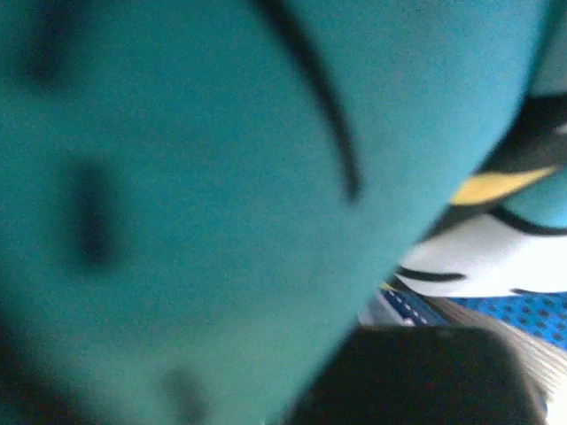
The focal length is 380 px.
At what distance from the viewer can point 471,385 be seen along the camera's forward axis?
31mm

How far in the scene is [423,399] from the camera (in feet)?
0.100

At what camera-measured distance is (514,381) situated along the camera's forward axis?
0.104 feet

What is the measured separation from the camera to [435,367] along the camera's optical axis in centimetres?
3.2

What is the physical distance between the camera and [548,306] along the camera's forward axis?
9.5cm

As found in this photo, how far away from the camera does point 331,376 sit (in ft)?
0.104

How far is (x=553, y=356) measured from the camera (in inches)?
4.13

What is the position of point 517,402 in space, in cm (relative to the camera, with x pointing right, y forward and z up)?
(1.9, 3.1, -1.5)

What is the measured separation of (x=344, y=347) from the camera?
3.4 cm

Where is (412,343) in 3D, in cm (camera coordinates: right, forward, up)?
(1.1, 3.3, -1.1)

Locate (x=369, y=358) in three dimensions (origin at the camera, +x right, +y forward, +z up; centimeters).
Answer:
(0.7, 3.2, -1.2)

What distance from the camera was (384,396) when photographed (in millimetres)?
30
